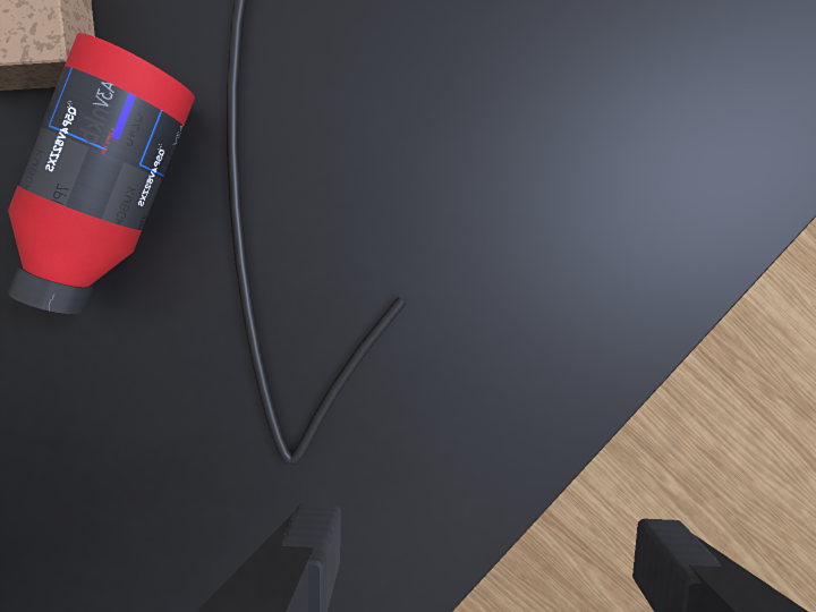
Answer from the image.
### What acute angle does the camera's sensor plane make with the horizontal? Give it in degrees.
4 deg

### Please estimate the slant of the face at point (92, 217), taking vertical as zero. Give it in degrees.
49 deg

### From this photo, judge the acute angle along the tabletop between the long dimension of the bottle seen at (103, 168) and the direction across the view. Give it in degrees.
67 deg

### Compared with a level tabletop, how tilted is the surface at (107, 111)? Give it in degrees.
21 deg

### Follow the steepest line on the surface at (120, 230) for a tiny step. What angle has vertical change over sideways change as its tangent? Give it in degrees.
71 deg

